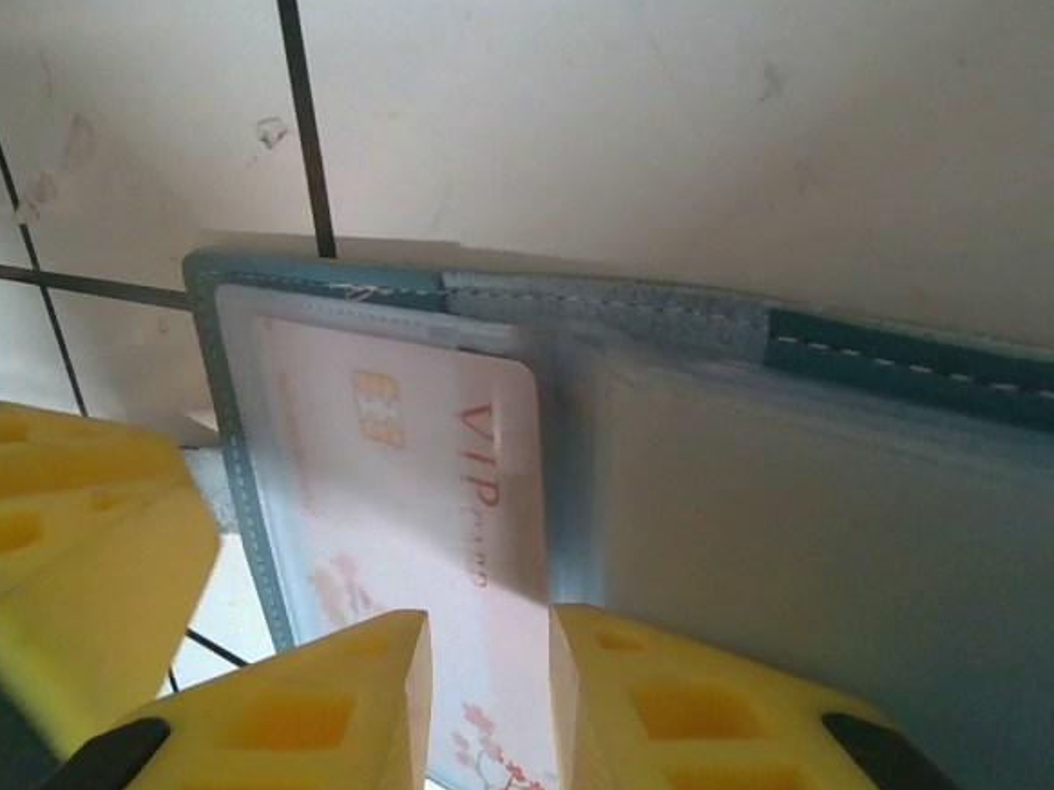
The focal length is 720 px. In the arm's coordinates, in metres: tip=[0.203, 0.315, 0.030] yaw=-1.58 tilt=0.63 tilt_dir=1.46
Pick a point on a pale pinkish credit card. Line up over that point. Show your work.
Pale pinkish credit card: pixel (408, 437)
Spot straight below the gripper: (536, 596)
Offset right in the image: about -0.022 m
Offset up in the image: about 0.019 m
Image right, in the arm's axes = (cos(yaw), sin(yaw)) = (cos(-1.58), sin(-1.58)) = (-0.009, -1.000)
Image up, in the arm's axes = (-sin(yaw), cos(yaw)) = (1.000, -0.009)
Move = offset right * image right + offset up * image up = -0.022 * (-0.009, -1.000) + 0.019 * (1.000, -0.009) = (0.019, 0.022) m
New position = tip + move = (0.203, 0.315) + (0.019, 0.022) = (0.222, 0.337) m
Length of the move = sqrt(0.019^2 + 0.022^2) = 0.029 m
Already lined up (within 0.02 m)? 0.029 >= 0.02, so no
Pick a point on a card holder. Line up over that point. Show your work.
Card holder: pixel (810, 491)
Spot straight below the gripper: (536, 596)
Offset right in the image: about 0.033 m
Offset up in the image: about 0.027 m
Image right, in the arm's axes = (cos(yaw), sin(yaw)) = (cos(-1.58), sin(-1.58)) = (-0.009, -1.000)
Image up, in the arm's axes = (-sin(yaw), cos(yaw)) = (1.000, -0.009)
Move = offset right * image right + offset up * image up = 0.033 * (-0.009, -1.000) + 0.027 * (1.000, -0.009) = (0.027, -0.033) m
New position = tip + move = (0.203, 0.315) + (0.027, -0.033) = (0.230, 0.282) m
Length of the move = sqrt(0.027^2 + (-0.033)^2) = 0.043 m
Already lined up (within 0.02 m)? 0.043 >= 0.02, so no
